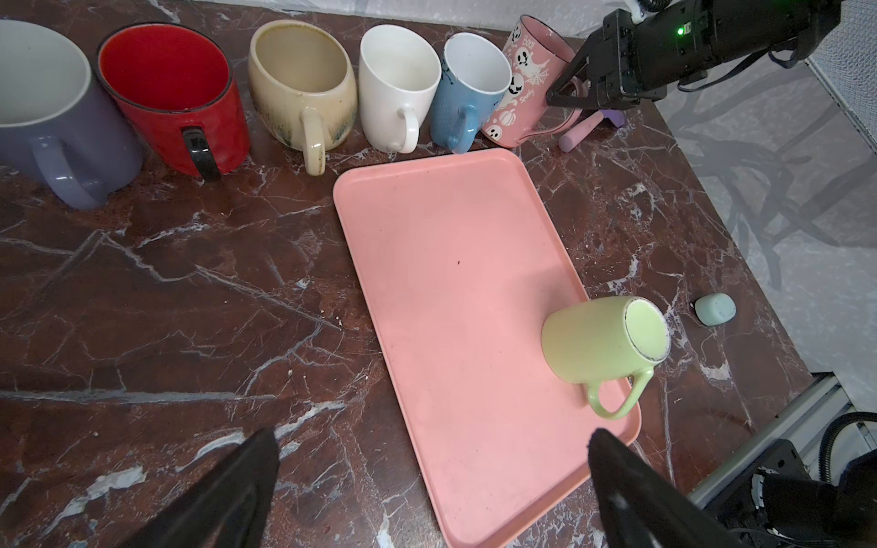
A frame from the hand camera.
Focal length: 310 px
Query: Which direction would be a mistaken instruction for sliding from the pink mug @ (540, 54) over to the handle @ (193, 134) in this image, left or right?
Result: right
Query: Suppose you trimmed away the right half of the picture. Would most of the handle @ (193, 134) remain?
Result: yes
